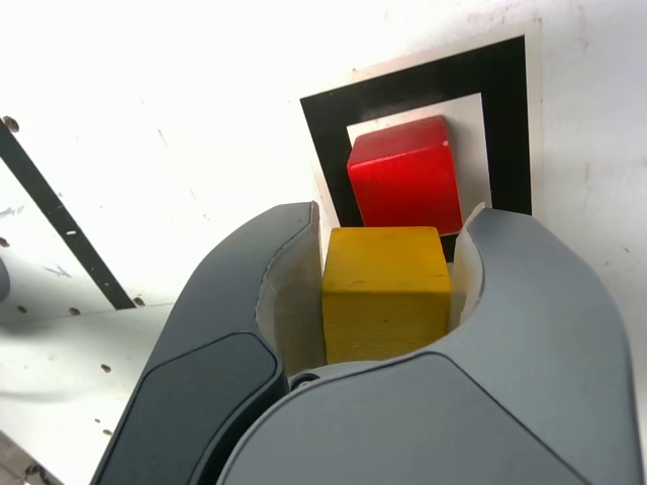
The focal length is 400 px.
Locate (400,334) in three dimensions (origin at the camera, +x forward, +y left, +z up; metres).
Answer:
(0.122, -0.025, -0.028)

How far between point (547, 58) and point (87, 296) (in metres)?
0.321

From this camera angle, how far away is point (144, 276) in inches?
10.69

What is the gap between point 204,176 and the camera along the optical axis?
8.61 inches

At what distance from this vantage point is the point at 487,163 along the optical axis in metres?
0.186

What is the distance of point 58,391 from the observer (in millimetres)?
383

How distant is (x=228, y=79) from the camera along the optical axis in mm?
187

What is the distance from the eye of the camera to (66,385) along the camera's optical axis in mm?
374

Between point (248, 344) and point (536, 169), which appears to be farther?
point (536, 169)

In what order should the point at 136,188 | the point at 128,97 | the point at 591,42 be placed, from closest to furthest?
1. the point at 591,42
2. the point at 128,97
3. the point at 136,188

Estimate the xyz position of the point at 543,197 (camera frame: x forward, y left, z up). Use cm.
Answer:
(19.1, -10.9, 2.2)

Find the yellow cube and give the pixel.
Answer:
(386,291)

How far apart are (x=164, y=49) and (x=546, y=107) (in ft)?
0.573

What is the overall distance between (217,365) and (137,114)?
7.10 inches

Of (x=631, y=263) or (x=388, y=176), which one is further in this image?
(x=631, y=263)

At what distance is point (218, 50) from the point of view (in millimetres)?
180

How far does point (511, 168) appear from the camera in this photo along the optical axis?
18.6 centimetres

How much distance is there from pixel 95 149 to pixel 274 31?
0.408 ft
